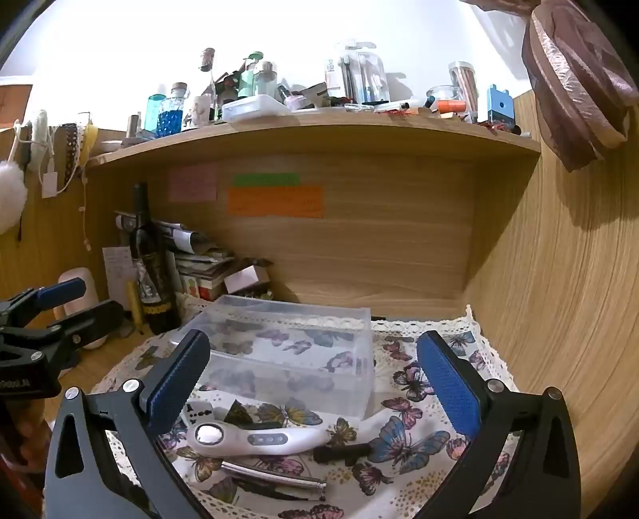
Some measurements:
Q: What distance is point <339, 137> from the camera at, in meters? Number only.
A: 0.303
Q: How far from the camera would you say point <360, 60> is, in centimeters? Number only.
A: 33.8
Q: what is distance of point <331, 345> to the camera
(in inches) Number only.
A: 16.1
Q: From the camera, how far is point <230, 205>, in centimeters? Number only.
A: 50.8
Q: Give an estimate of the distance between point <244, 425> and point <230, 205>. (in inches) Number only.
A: 17.0
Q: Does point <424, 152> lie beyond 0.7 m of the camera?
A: no
